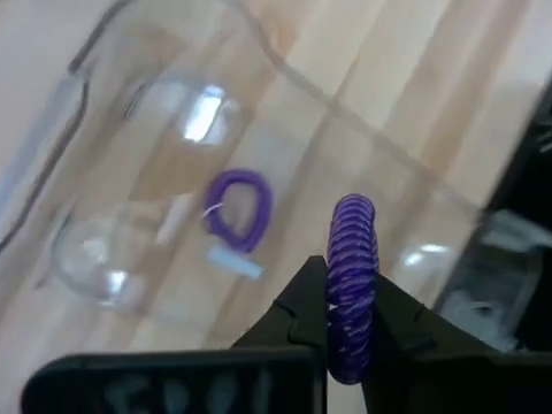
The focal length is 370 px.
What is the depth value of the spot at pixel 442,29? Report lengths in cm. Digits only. 28.3
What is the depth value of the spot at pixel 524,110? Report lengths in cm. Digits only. 33.4
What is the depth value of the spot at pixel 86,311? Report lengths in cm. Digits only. 23.6
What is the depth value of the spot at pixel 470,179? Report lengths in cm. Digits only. 32.8
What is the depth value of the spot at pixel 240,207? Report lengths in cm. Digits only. 25.5
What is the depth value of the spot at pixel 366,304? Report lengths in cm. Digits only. 7.7
